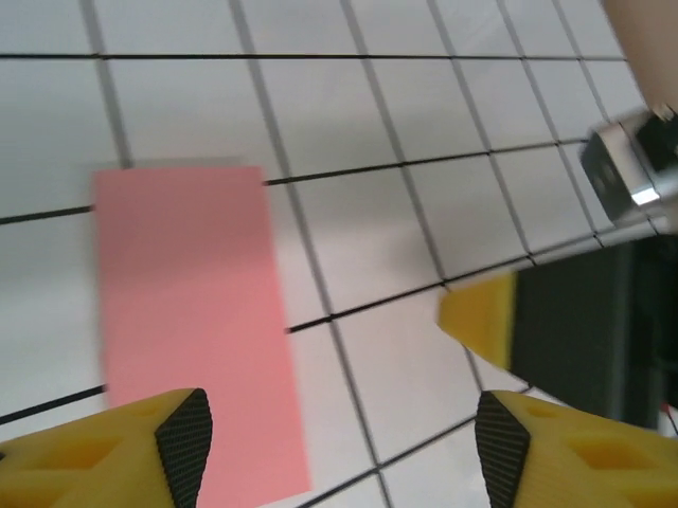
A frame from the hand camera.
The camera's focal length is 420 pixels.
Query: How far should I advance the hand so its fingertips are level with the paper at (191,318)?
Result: 13.5 centimetres
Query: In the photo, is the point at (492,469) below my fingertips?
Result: yes
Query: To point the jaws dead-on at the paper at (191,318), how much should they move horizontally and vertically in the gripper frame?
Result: left by 8.8 centimetres; down by 7.0 centimetres
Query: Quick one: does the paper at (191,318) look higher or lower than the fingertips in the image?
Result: higher
